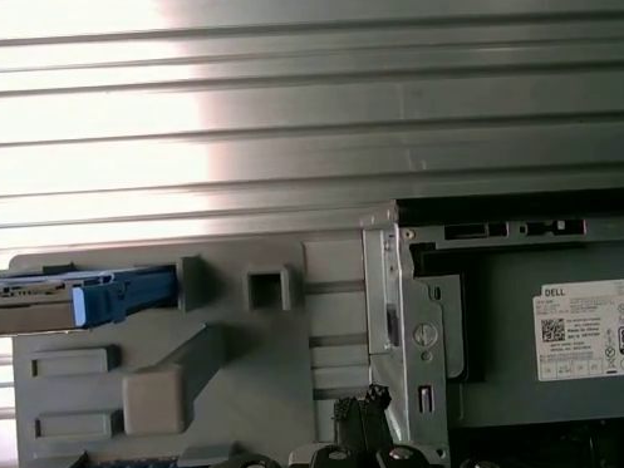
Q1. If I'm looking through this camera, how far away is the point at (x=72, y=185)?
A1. 378 mm

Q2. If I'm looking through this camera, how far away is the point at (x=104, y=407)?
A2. 367 mm

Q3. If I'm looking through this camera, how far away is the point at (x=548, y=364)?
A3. 215 mm

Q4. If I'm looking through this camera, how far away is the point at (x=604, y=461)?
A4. 352 mm

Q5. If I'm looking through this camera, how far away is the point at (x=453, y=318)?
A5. 204 mm

